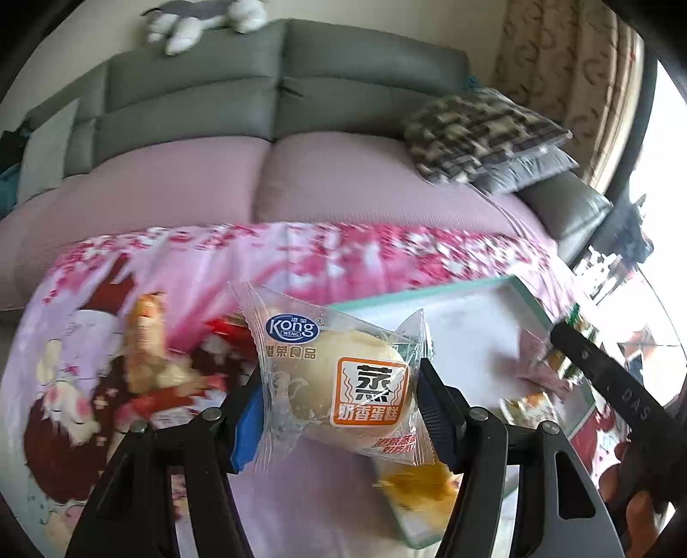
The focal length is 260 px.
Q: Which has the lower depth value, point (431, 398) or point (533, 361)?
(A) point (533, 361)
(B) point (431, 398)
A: B
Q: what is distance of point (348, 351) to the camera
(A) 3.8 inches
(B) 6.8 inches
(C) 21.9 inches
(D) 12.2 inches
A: A
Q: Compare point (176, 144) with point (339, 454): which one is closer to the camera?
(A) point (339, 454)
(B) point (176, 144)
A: A
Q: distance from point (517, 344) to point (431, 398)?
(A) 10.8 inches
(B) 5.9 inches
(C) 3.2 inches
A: A
